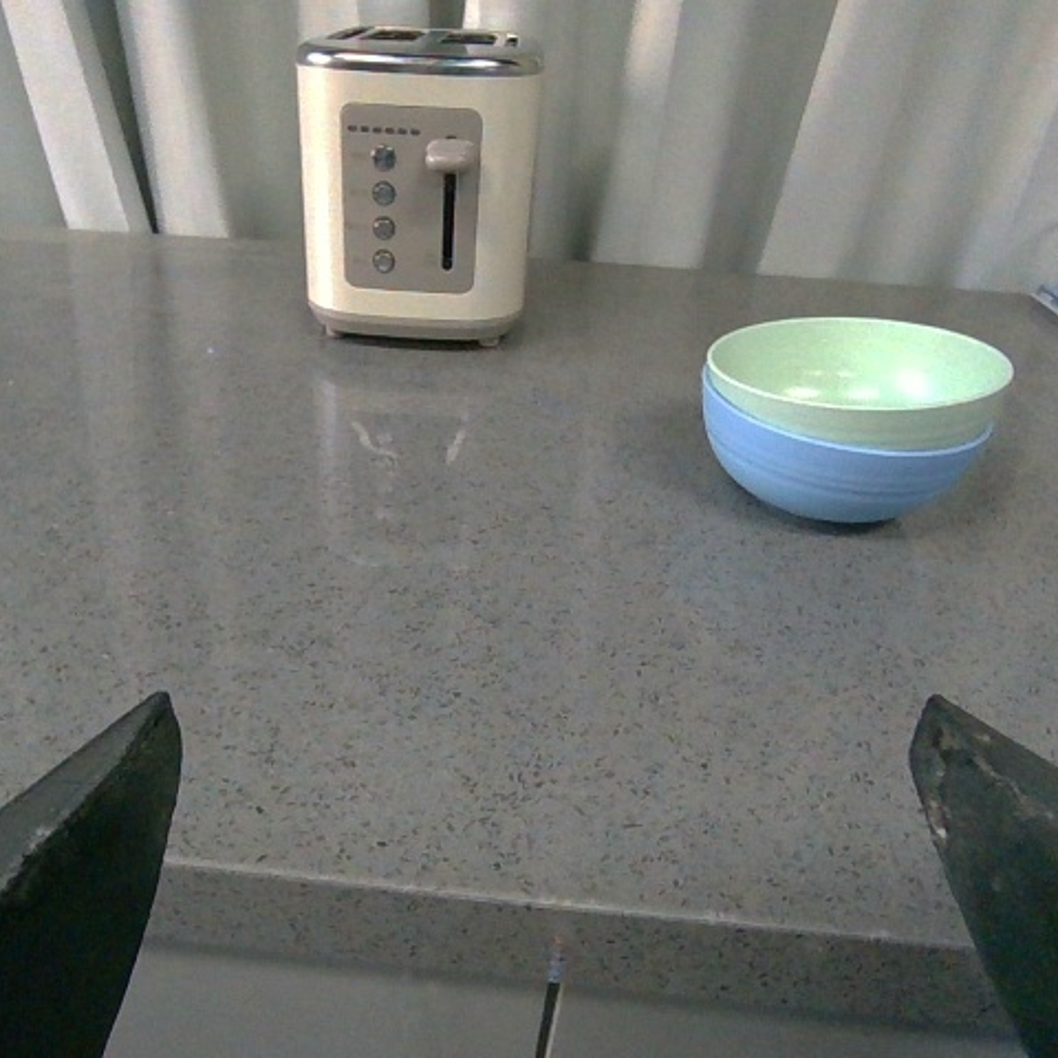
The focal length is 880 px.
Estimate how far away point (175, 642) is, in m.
0.336
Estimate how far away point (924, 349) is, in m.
0.443
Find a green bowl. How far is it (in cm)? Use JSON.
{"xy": [876, 384], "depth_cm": 46.0}
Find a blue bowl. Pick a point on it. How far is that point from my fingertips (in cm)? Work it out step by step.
Where the fingertips would meet: pixel (532, 727), depth ≈ 10.2 cm
Blue bowl: pixel (801, 474), depth ≈ 39.3 cm
Ahead = object depth − fingertip depth = 39.3 − 10.2 = 29.1 cm
Right of the fingertips ≈ 14.6 cm
Down from the fingertips ≈ -5.1 cm
Distance = √(ahead² + right² + down²) = √(29.1² + 14.6² + (-5.1)²) = 33.0 cm
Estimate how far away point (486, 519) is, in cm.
42.2
